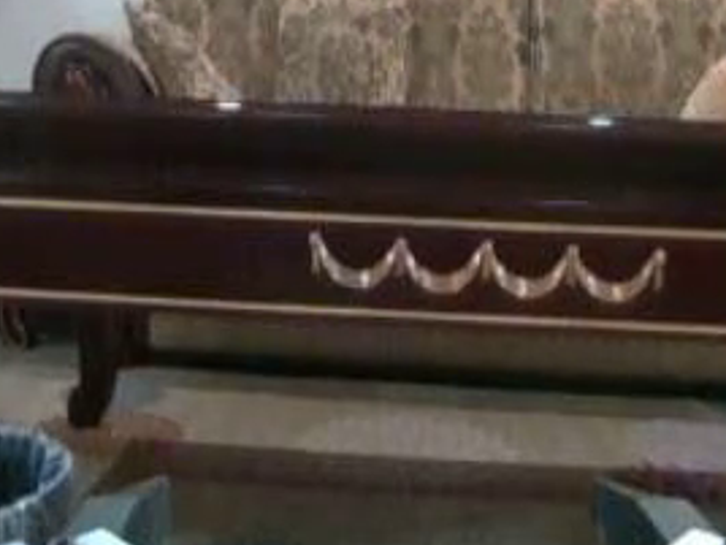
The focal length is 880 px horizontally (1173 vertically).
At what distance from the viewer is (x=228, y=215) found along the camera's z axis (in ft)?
3.63

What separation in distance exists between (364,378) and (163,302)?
3.918 ft

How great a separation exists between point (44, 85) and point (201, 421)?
806 mm

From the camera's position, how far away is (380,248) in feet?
3.63

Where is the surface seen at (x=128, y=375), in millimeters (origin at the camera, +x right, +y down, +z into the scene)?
(-586, 190, 2197)

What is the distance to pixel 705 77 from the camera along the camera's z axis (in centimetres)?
253.4

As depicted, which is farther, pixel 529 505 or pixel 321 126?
pixel 529 505

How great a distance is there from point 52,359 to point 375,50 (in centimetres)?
114.3

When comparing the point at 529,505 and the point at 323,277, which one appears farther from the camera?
the point at 529,505

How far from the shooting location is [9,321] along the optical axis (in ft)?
7.80

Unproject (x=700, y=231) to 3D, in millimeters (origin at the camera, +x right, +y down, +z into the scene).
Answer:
(418, -40, 1092)

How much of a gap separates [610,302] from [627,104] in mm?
1709

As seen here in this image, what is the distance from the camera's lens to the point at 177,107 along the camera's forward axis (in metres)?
1.08

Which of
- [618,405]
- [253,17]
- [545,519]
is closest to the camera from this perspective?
[545,519]

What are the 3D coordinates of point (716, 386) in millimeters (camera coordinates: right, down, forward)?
(892, 210, 2236)

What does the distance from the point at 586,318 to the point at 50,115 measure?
2.276ft

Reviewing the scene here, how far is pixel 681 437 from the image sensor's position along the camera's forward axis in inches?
76.53

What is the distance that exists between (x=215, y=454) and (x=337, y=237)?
72.0 cm

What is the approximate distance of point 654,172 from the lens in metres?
1.08

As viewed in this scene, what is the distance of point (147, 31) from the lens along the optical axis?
7.715ft

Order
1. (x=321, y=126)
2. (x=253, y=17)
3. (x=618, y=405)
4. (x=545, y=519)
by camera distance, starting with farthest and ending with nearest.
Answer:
(x=253, y=17), (x=618, y=405), (x=545, y=519), (x=321, y=126)

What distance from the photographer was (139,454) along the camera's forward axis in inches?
66.50
